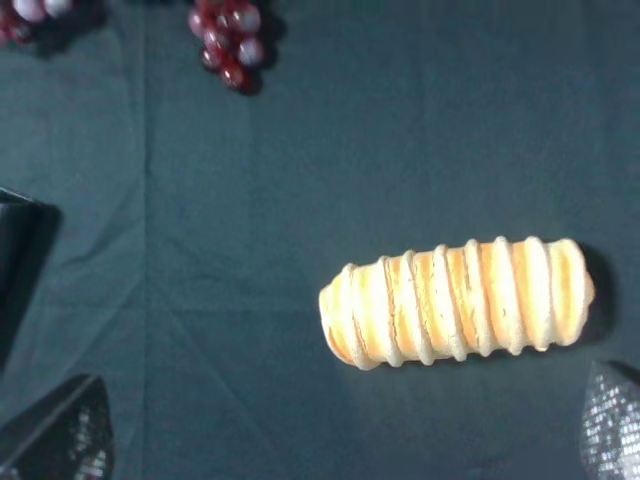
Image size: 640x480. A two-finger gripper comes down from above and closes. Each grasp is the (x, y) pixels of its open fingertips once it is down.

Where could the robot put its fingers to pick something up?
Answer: [[436, 228], [464, 375]]

